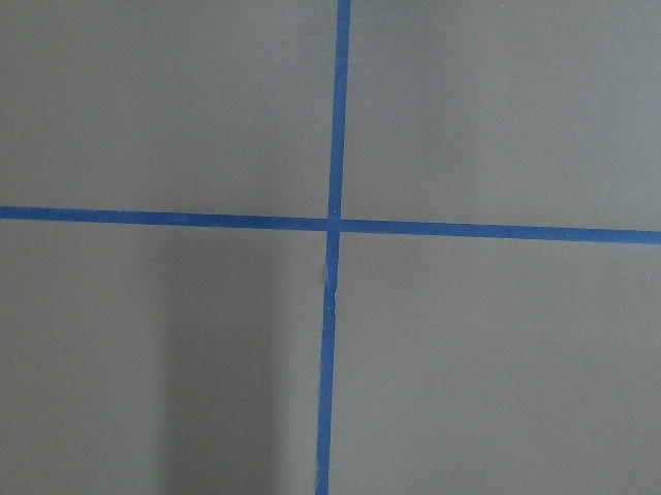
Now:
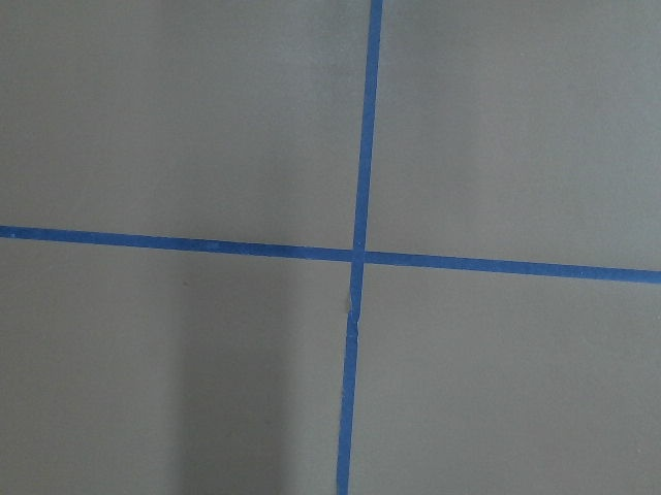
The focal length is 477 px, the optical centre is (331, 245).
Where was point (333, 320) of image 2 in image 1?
[309, 292]
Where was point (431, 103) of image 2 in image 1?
[406, 61]
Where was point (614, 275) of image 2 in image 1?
[601, 237]
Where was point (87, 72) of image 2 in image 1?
[42, 40]
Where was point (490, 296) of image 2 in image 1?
[472, 262]
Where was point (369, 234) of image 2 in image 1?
[344, 201]
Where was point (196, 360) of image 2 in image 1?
[169, 338]
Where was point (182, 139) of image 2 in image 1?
[145, 108]
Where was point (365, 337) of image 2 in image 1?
[343, 309]
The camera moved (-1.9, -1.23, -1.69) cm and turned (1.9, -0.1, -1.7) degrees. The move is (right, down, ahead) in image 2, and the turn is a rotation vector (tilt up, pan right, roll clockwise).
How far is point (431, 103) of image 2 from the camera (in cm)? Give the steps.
In image 1: (406, 61)
Lens distortion: small
Corrected for the turn = (406, 61) rotated by (-1.9, 0.1, 1.7) degrees = (411, 81)
Disparity in y = 81 - 103 = -22 px
Pixels from centre = 81 - 245 = -164 px
Depth = (focal length * move down - pixels from centre * move ahead) / disparity = (477 * (-1.23) - (-164) * (-1.69)) / (-22) = (-586.71 - 277.16) / (-22) = -863.87 / (-22) = 39.3 cm
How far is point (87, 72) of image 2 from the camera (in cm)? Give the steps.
In image 1: (42, 40)
Lens distortion: small
Corrected for the turn = (42, 40) rotated by (-1.9, 0.1, 1.7) degrees = (53, 50)
Disparity in x = 53 - 87 = -34 px
Pixels from centre = 53 - 331 = -278 px
Depth = (focal length * move right - pixels from centre * move ahead) / disparity = (477 * (-1.9) - (-278) * (-1.69)) / (-34) = (-906.3 - 469.82) / (-34) = -1376.12 / (-34) = 40.5 cm
